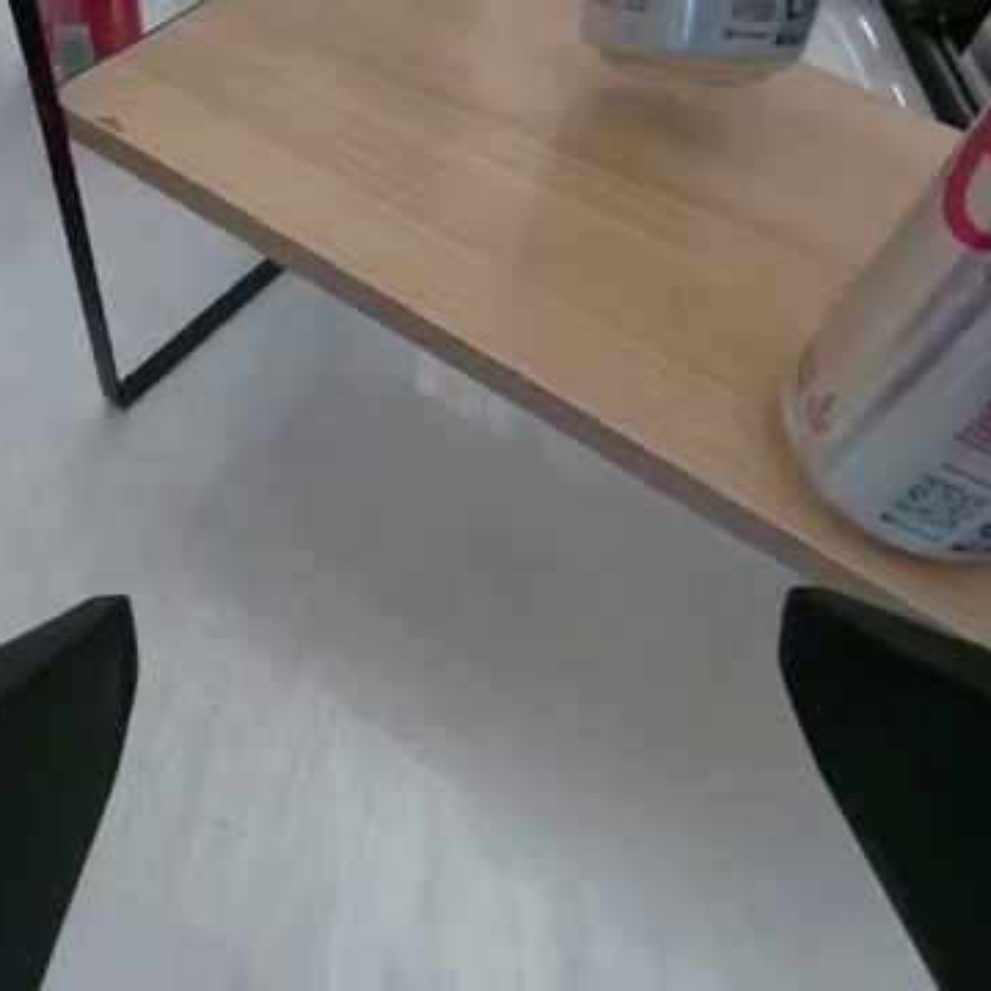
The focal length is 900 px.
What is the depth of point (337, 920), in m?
0.285
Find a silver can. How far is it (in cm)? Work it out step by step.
Location: (725, 42)
Endpoints: (587, 42), (805, 42)
Apparent span = 805 - 587 = 218 px
Real span ≈ 6.3 cm
Distance from the camera = focal length · real span / apparent span = 900 · 6.3 / 218 = 26.0 cm
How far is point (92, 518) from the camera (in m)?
0.357
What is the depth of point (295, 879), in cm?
29.1
